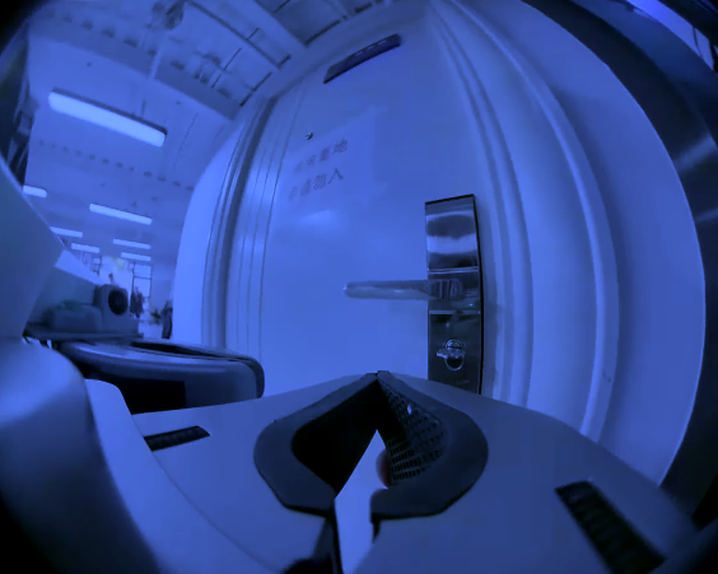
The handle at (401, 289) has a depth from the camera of 198 millimeters.
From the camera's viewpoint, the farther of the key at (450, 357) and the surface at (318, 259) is the surface at (318, 259).
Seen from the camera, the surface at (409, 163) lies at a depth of 277 millimeters.
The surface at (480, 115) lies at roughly 188 millimeters from the camera.
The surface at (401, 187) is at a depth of 281 millimeters.
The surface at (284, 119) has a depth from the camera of 556 millimeters.
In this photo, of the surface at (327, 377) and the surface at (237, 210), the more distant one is the surface at (237, 210).
